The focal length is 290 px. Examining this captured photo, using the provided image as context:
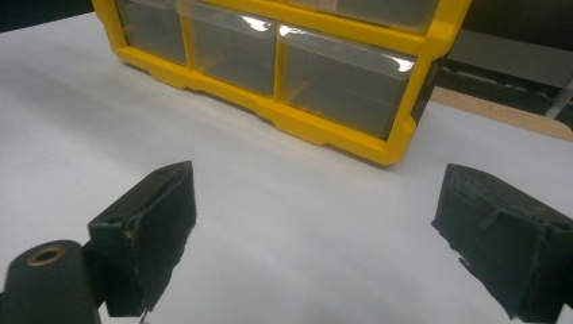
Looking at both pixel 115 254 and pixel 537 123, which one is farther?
pixel 537 123

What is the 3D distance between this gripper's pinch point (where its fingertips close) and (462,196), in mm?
51

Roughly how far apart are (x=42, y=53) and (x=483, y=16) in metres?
1.668

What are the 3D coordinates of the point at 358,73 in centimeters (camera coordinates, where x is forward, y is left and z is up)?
(24.6, -6.1, 7.4)

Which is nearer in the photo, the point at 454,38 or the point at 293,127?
the point at 454,38

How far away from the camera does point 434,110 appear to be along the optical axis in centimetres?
36.3

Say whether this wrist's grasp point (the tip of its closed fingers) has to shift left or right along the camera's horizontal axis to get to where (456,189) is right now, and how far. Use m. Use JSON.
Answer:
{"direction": "right", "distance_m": 0.038}

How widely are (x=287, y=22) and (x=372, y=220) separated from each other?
0.178m

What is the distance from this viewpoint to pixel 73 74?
37.8cm

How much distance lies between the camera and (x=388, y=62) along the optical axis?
21.9 cm

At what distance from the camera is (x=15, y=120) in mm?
301

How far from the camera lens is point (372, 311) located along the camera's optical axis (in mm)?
182

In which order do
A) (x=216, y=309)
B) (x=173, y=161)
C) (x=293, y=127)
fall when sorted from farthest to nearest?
(x=293, y=127), (x=173, y=161), (x=216, y=309)

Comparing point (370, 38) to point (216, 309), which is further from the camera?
point (370, 38)

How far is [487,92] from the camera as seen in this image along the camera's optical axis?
1.590 m

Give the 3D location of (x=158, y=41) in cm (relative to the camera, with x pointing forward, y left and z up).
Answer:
(35.9, 15.7, 14.8)

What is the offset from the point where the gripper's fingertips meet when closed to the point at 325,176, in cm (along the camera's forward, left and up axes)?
(15.4, -2.6, -0.7)

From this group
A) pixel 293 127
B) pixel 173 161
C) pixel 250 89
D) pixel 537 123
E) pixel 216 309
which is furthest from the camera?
pixel 537 123

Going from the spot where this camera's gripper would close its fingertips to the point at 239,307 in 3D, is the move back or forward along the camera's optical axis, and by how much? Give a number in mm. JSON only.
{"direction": "forward", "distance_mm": 68}

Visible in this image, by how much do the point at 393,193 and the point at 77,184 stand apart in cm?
26.9

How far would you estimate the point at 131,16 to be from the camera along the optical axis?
14.23 inches

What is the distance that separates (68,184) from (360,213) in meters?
0.243

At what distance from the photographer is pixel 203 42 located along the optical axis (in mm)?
320

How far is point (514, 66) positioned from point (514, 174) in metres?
1.531

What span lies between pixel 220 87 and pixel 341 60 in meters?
0.151

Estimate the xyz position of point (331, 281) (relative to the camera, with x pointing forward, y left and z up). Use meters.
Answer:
(0.195, -0.030, -0.080)

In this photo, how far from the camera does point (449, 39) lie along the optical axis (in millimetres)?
189
